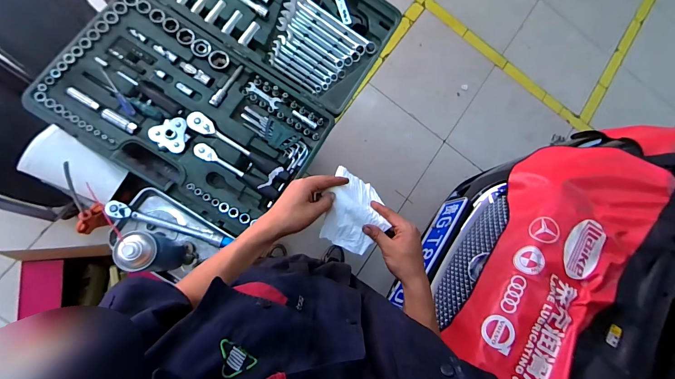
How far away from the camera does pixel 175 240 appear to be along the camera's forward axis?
671 millimetres

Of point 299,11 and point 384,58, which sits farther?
point 384,58

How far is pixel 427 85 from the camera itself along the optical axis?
1.785 meters

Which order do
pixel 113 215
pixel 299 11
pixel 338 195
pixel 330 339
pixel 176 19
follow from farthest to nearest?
pixel 299 11, pixel 176 19, pixel 113 215, pixel 338 195, pixel 330 339

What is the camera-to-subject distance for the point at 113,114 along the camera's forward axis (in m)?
0.668

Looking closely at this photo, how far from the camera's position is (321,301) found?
43.6 cm

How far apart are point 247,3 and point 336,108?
1.054 feet

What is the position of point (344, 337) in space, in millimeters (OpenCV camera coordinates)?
(8, 175, 379)

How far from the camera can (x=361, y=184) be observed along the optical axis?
1.901 feet

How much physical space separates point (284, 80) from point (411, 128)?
1.137 m

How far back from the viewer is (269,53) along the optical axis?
2.500ft

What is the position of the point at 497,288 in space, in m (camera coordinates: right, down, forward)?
(0.431, 0.267, 0.867)

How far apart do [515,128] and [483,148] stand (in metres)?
0.256

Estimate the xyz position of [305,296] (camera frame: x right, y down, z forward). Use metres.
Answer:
(-0.043, 0.143, 0.431)

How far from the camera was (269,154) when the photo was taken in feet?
2.348

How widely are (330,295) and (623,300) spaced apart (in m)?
0.851

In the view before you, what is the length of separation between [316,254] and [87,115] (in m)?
1.050

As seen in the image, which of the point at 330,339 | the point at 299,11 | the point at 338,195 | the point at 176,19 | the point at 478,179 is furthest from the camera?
the point at 478,179

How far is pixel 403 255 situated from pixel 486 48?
1.943m

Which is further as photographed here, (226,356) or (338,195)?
(338,195)

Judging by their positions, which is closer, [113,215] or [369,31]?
[113,215]

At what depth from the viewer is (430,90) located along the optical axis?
1789mm

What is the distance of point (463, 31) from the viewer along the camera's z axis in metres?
1.938
